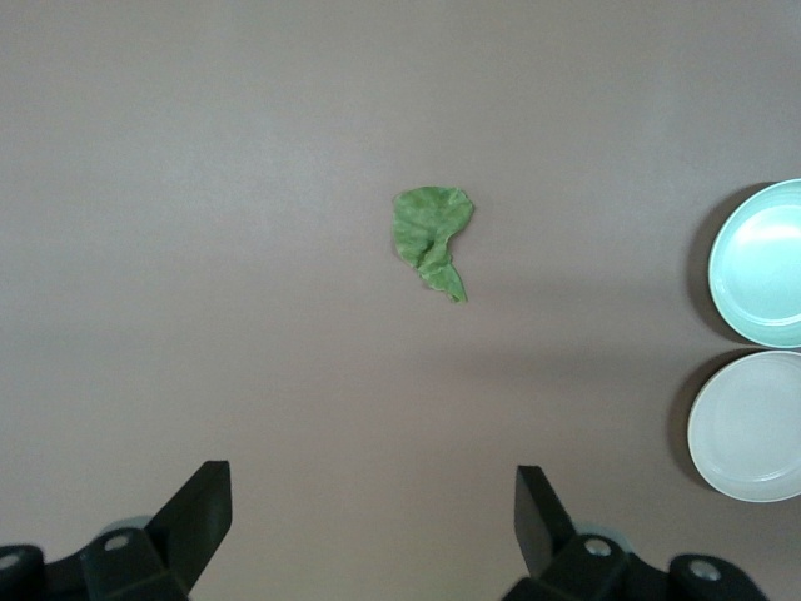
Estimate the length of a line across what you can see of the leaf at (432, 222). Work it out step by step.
Real size ≈ 11.6 cm
Edge pixels: (427, 283), (435, 187)
Apparent size = √((435 - 427)² + (283 - 187)²) = 96 px
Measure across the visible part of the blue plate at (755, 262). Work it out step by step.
Real size ≈ 17.1 cm
Edge pixels: (754, 195), (754, 341)
Apparent size = 341 - 195 = 146 px
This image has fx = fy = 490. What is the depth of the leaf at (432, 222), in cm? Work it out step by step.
Distance = focal length × real size / apparent size = 490 × 11.6 / 96 = 59.2 cm
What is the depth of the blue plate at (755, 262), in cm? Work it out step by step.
Distance = focal length × real size / apparent size = 490 × 17.1 / 146 = 57.4 cm
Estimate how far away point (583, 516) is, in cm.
64.5
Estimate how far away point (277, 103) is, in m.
0.570
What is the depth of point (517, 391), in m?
0.619
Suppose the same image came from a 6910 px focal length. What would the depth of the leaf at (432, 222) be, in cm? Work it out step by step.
Distance = focal length × real size / apparent size = 6910 × 11.6 / 96 = 835.0 cm
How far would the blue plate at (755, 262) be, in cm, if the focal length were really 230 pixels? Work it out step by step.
Distance = focal length × real size / apparent size = 230 × 17.1 / 146 = 26.9 cm
